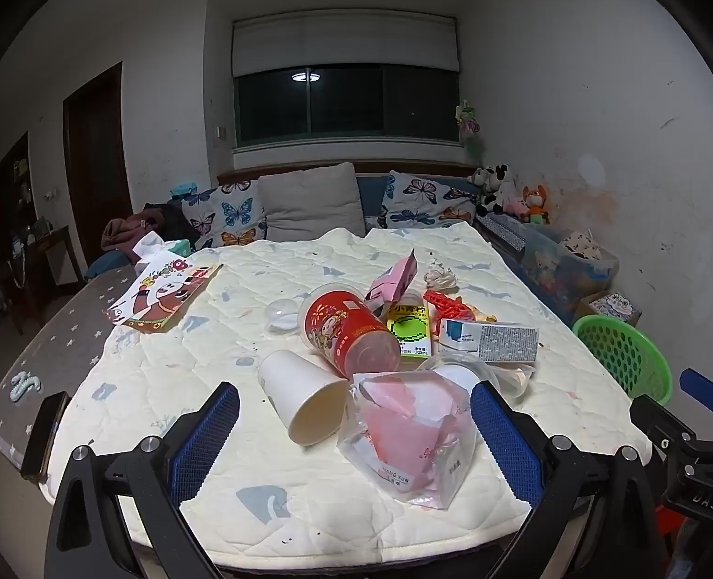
the yellow-green drink carton at 408,331 depth - 32.0 centimeters
the white paper cup at 302,401 depth - 21.5 centimeters
the red printed cup at 349,336 depth - 24.4 centimeters
the surface at 550,236 depth - 110.9 centimeters
the surface at 398,310 depth - 36.0 centimeters
the surface at 155,275 depth - 52.7 centimeters
